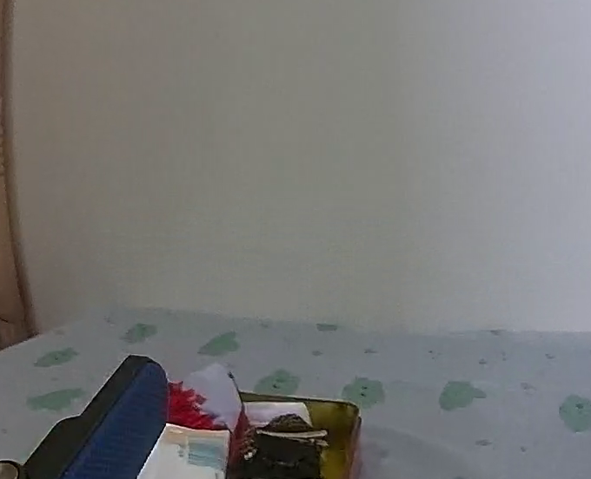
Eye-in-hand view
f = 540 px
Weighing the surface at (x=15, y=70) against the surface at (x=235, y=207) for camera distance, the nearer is the surface at (x=235, y=207).
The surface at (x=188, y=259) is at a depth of 78.4 cm.
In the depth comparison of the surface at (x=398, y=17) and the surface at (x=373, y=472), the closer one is the surface at (x=373, y=472).
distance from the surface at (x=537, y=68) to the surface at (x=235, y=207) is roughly 43.3 cm
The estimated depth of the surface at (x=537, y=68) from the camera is 55.2 cm.
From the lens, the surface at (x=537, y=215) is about 58.7 cm away.
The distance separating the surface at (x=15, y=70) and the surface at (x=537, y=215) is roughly 91.0 cm.
